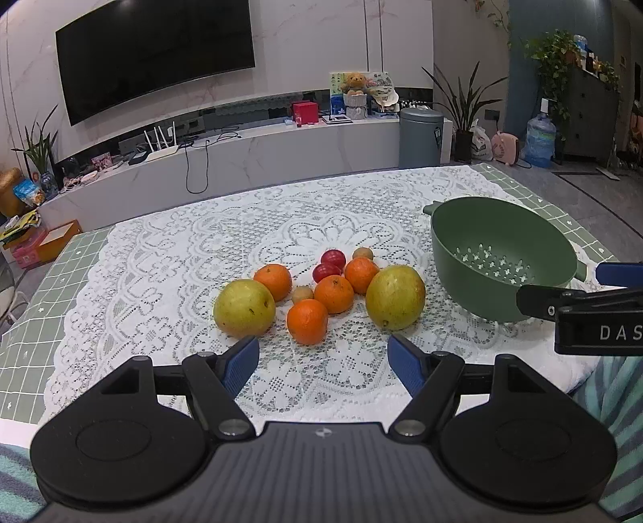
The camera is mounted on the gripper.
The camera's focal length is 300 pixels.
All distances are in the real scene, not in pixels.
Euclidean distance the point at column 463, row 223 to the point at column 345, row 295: 212 mm
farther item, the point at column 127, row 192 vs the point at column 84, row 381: the point at column 127, row 192
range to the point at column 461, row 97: 1657 mm
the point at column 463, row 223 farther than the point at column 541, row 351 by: 128 mm
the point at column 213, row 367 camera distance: 100 mm
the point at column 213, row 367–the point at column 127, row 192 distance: 1793 mm
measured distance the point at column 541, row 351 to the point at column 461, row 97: 2008 mm
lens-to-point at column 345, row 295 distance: 329 mm
